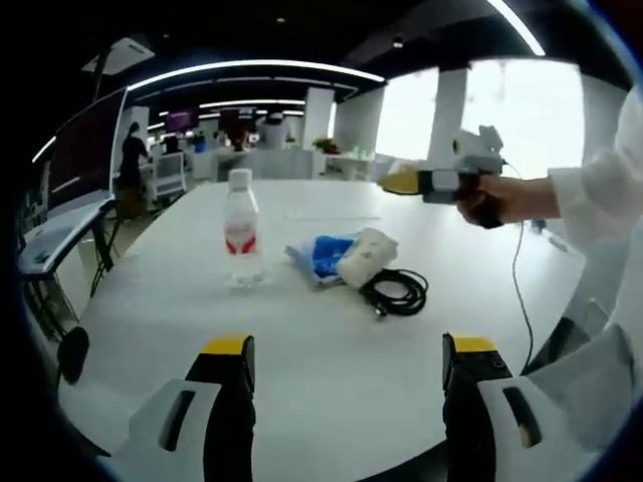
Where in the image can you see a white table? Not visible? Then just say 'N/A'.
(332, 373)
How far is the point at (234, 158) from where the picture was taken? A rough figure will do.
143 centimetres
